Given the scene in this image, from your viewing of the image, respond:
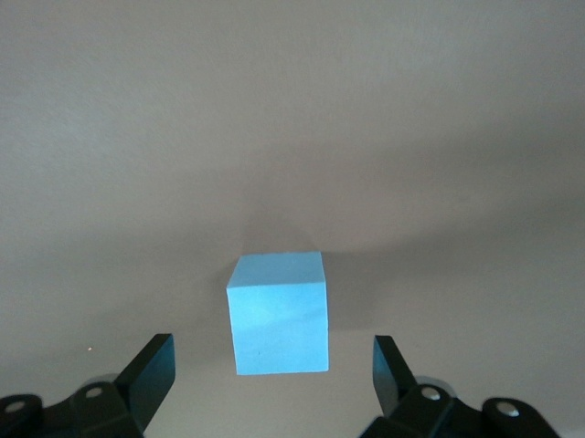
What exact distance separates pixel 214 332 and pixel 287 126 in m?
0.169

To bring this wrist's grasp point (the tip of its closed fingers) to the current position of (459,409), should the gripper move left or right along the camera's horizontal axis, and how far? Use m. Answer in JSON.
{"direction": "right", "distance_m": 0.059}

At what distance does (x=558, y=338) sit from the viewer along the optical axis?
27.9cm

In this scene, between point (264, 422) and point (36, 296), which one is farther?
point (264, 422)

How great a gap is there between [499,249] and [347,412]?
181 millimetres

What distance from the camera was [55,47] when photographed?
0.759 feet

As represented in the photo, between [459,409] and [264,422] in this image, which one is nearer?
[459,409]

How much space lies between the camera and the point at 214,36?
229 mm

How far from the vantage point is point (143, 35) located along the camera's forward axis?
229 millimetres

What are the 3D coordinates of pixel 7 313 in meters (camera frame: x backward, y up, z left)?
(-0.278, -0.072, 0.228)

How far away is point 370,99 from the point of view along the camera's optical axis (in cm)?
23.7

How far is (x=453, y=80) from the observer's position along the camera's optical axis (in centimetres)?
23.4

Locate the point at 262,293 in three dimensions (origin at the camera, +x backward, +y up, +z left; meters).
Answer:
(-0.207, -0.041, 0.019)

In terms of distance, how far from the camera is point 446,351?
282mm

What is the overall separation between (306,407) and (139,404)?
211mm

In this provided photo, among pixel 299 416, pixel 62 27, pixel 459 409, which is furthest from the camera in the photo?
pixel 299 416

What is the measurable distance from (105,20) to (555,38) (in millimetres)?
291

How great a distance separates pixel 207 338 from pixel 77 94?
0.201 m

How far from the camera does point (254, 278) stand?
0.714 ft

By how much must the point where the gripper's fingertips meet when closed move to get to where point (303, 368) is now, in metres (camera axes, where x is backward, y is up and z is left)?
(-0.054, -0.028, -0.016)

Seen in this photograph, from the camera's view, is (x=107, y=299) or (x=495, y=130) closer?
(x=495, y=130)

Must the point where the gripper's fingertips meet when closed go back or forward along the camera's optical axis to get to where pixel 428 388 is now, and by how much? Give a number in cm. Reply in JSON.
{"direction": "back", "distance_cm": 5.6}

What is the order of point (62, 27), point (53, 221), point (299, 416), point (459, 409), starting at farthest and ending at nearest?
point (299, 416), point (53, 221), point (62, 27), point (459, 409)

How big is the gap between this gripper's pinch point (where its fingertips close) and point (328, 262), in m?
0.112

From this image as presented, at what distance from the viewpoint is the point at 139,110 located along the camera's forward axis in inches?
9.47

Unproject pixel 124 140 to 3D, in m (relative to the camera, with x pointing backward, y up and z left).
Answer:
(-0.245, 0.057, 0.119)

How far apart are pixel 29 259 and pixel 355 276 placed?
0.247 meters
